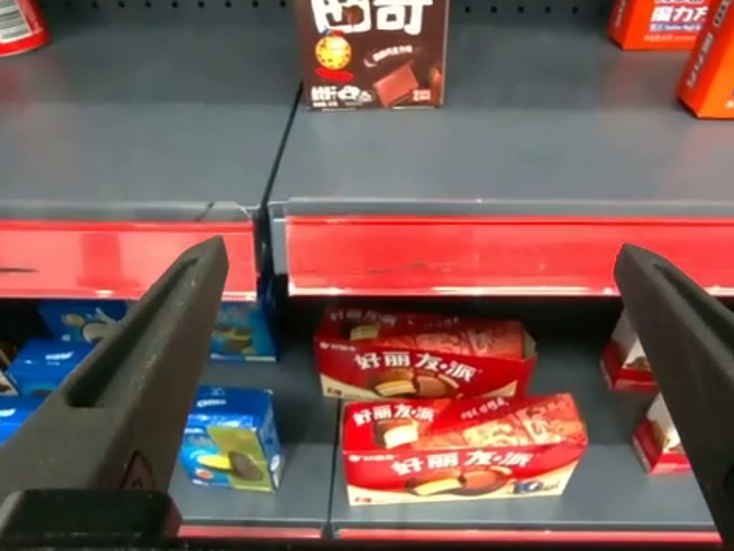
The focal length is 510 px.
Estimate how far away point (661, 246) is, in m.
0.251
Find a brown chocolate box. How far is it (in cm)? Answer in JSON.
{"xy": [371, 33], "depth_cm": 30.1}
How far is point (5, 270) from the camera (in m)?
0.263
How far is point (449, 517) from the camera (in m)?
0.516
